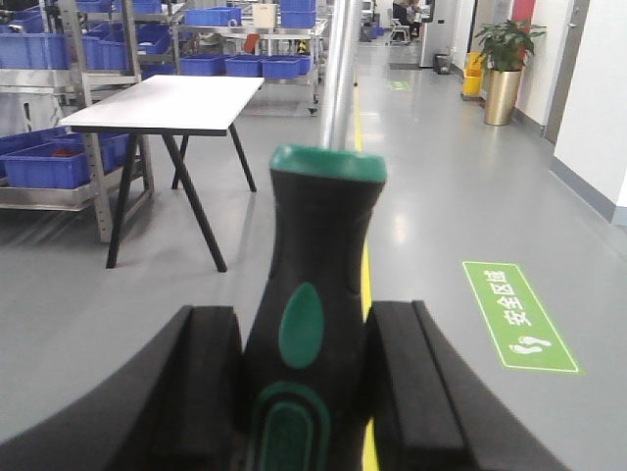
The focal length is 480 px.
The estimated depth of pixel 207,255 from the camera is 7.5 ft.
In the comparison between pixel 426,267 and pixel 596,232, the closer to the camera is pixel 426,267.
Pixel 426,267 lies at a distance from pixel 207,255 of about 3.4 ft.
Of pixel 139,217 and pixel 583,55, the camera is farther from pixel 583,55.
